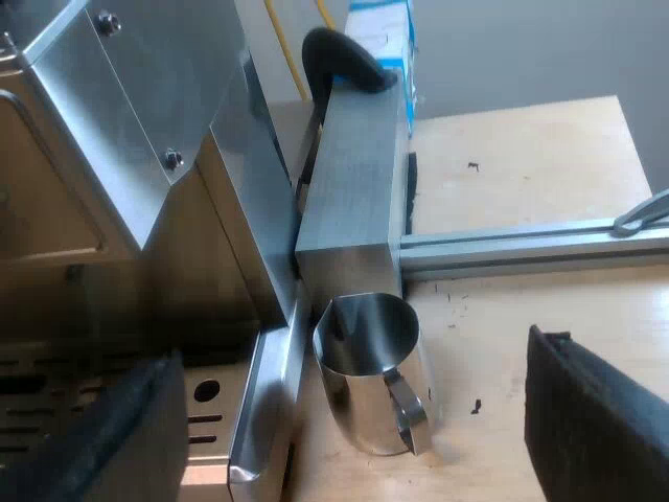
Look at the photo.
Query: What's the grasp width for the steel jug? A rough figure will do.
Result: 7 cm.
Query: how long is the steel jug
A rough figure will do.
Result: 11 cm.
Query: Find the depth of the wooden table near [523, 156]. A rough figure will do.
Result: 65 cm.
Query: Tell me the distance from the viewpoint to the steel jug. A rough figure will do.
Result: 41 cm.
